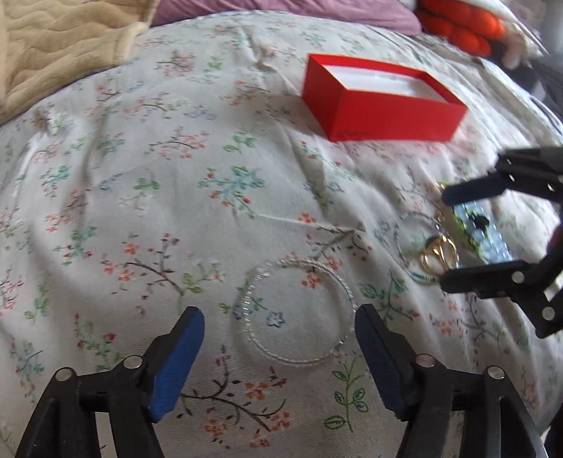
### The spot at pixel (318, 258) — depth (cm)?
The depth is 15.8 centimetres.

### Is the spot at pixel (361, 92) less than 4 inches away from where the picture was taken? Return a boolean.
False

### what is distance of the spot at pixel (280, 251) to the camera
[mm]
Looks like 158 millimetres.

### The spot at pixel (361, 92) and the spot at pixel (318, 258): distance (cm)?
approx 14.8 centimetres

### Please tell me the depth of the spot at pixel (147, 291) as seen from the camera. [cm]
Looks like 13.6 centimetres.

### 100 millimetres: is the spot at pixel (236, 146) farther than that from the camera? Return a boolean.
True

